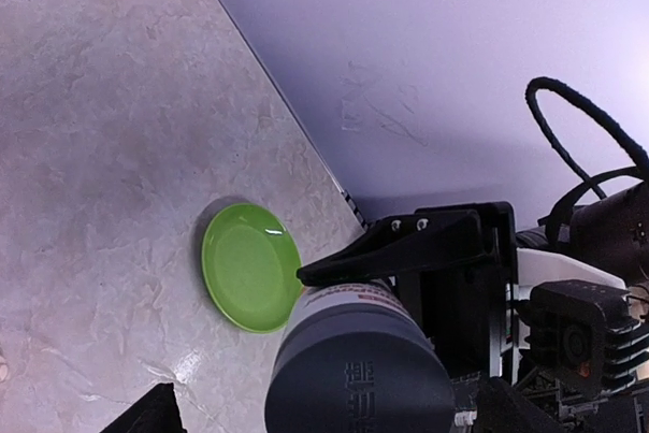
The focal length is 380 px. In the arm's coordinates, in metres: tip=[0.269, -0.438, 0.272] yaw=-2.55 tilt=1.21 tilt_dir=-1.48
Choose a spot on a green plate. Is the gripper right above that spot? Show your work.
Green plate: pixel (249, 254)
Going straight down, the gripper lands at: (328, 404)
Error right in the image ≈ 0.173 m (measured in the arm's xy plane; from this camera angle, the point appears left of the landing spot)
Error up in the image ≈ 0.173 m
Image right, in the arm's axes = (cos(yaw), sin(yaw)) = (cos(-2.55), sin(-2.55)) = (-0.830, -0.558)
Image up, in the arm's axes = (-sin(yaw), cos(yaw)) = (0.558, -0.830)
Move = error right · image right + error up · image up = 0.173 · (-0.830, -0.558) + 0.173 · (0.558, -0.830) = (-0.047, -0.240) m
Target = tip + move = (0.269, -0.438) + (-0.047, -0.240) = (0.222, -0.678) m
Distance to move = √((-0.047)² + (-0.240)²) = 0.245 m
Lined up (within 0.02 m)? 0.245 ≥ 0.02, so no
